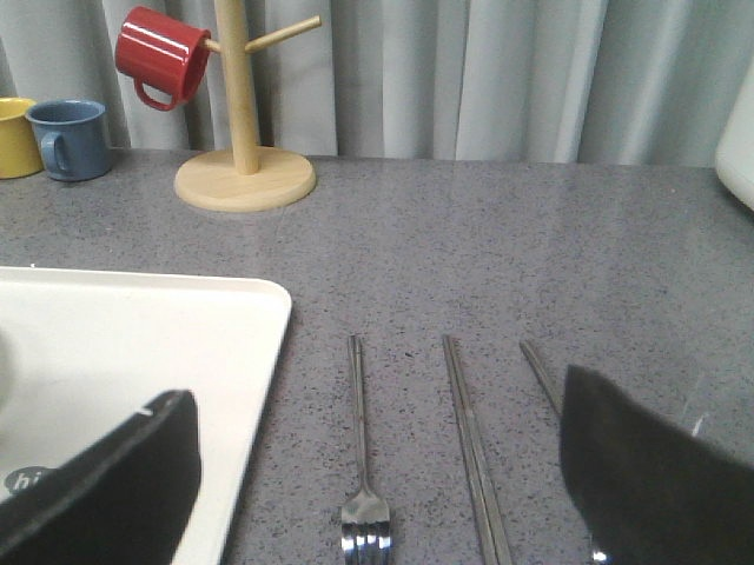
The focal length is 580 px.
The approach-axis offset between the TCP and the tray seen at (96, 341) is 25.9 cm.
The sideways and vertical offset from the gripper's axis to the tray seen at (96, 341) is 19.5 cm left and 11.7 cm down.
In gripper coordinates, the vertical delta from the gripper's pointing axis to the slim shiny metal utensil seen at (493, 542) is 15.7 cm down.
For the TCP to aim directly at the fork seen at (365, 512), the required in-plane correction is 0.8 cm left and 15.0 cm down.
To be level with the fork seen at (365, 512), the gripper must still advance 13.7 cm.
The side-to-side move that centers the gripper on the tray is 19.5 cm left.
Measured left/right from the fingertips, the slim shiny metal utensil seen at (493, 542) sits 5.5 cm right.
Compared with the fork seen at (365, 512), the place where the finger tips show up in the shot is higher.
